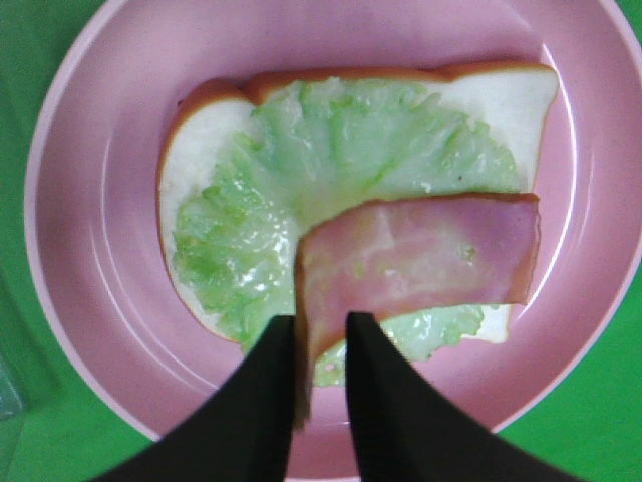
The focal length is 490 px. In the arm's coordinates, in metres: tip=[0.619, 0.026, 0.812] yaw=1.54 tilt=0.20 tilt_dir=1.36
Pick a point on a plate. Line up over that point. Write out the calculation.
Plate: at (123, 328)
Going straight down, the gripper lands at: (288, 258)
Offset right in the picture ≈ -0.057 m
Offset up in the picture ≈ -0.030 m
Picture right, in the arm's axes = (cos(yaw), sin(yaw)) = (cos(1.54), sin(1.54)) = (0.031, 1.000)
Picture up, in the arm's axes = (-sin(yaw), cos(yaw)) = (-1.000, 0.031)
Move = offset right × picture right + offset up × picture up = -0.057 × (0.031, 1.000) + (-0.030) × (-1.000, 0.031) = (0.028, -0.058) m
Goal = tip + move = (0.619, 0.026) + (0.028, -0.058) = (0.647, -0.032) m
Distance to move = √(0.028² + (-0.058)²) = 0.064 m
Already lined up (within 0.02 m)? 0.064 ≥ 0.02, so no
